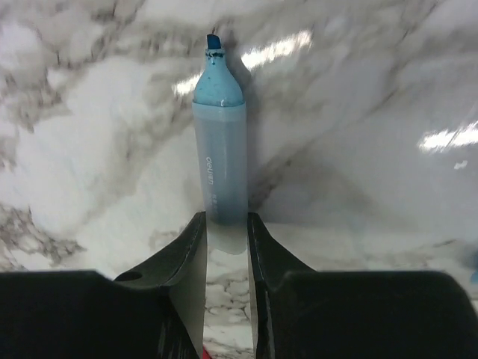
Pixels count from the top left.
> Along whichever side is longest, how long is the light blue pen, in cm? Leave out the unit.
10.0
